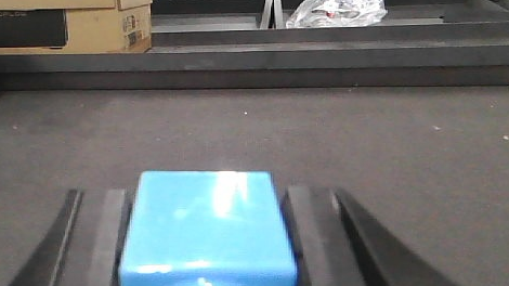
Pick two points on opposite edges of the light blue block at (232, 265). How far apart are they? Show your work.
Real size ≈ 2.8 cm
Edge pixels: (119, 265), (296, 265)
Apparent size = 296 - 119 = 177 px
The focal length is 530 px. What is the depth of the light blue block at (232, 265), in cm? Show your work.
Depth = focal length * real size / apparent size = 530 * 2.8 / 177 = 8.4 cm
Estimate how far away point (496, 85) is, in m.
0.95
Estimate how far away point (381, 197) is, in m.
0.66
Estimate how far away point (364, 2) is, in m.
1.67
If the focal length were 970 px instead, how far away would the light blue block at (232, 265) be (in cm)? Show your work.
Depth = focal length * real size / apparent size = 970 * 2.8 / 177 = 15.3 cm
